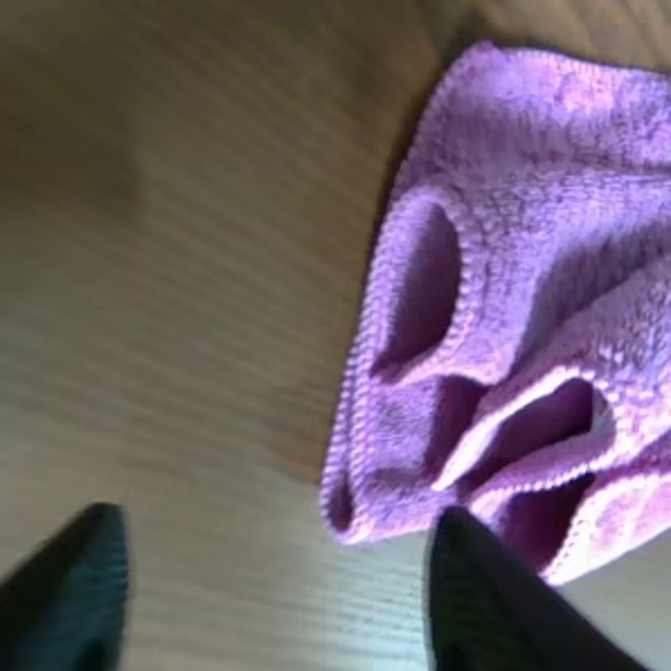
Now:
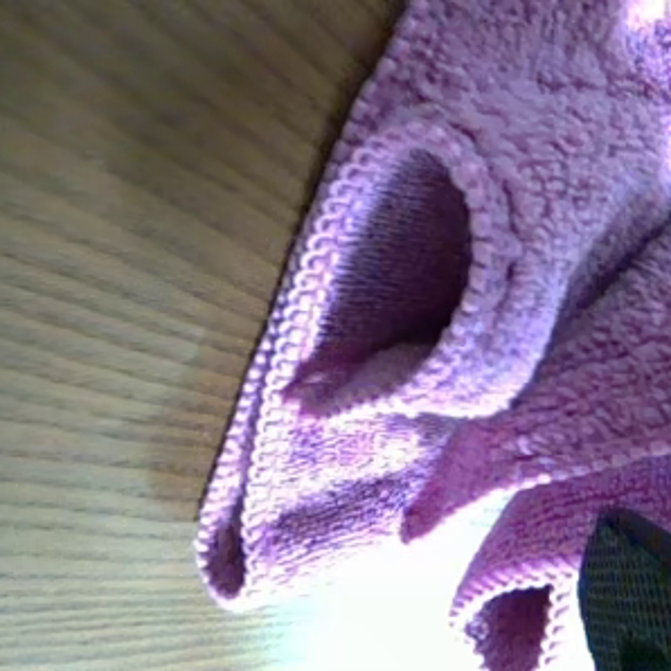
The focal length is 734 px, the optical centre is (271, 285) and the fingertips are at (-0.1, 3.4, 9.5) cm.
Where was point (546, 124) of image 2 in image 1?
[508, 183]
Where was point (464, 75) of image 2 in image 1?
[465, 153]
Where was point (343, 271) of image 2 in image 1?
[399, 283]
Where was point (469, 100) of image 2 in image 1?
[463, 169]
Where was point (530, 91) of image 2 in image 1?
[512, 161]
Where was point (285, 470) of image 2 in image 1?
[375, 432]
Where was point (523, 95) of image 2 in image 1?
[503, 164]
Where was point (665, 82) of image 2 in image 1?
[620, 148]
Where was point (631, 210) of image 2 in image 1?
[590, 240]
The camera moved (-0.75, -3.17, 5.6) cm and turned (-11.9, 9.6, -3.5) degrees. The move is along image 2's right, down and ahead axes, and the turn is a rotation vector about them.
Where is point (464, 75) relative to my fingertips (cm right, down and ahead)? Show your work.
Match in image 1: (465, 153)
Lens distortion: small
Without the rotation = (465, 153) rotated by (11.9, -9.6, 3.5) degrees = (358, 3)
Disparity in x = 358 - 464 = -106 px
Pixels from centre = 358 - 271 = 87 px
Depth = (focal length * move right - pixels from centre * move ahead) / disparity = (734 * (-0.75) - 87 * 5.6) / (-106) = (-550.5 - 487.2) / (-106) = -1037.7 / (-106) = 9.8 cm
Right of the camera = (x - centre x) * depth / focal length = (464 - 271) * 9.8 / 734 = 2.6 cm
Down from the camera = (y - centre y) * depth / focal length = (75 - 285) * 9.8 / 734 = -2.8 cm
Offset = (right, down, depth) - fingertips = (2.6, -2.8, 9.8) - (-0.1, 3.4, 9.5) = (2.7, -6.2, 0.3) cm
Between the fingers? no
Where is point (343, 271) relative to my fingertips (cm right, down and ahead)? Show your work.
Match in image 1: (399, 283)
Lens distortion: small
Without the rotation = (399, 283) rotated by (11.9, -9.6, 3.5) degrees = (280, 133)
Disparity in y = 133 - 271 = -138 px
Pixels from centre = 133 - 285 = -152 px
Depth = (focal length * move down - pixels from centre * move ahead) / disparity = (734 * (-3.17) - (-152) * 5.6) / (-138) = (-2326.78 - (-851.2)) / (-138) = -1475.58 / (-138) = 10.7 cm
Right of the camera = (x - centre x) * depth / focal length = (343 - 271) * 10.7 / 734 = 1.0 cm
Down from the camera = (y - centre y) * depth / focal length = (271 - 285) * 10.7 / 734 = -0.2 cm
Offset = (right, down, depth) - fingertips = (1.0, -0.2, 10.7) - (-0.1, 3.4, 9.5) = (1.1, -3.6, 1.2) cm
Between the fingers? no
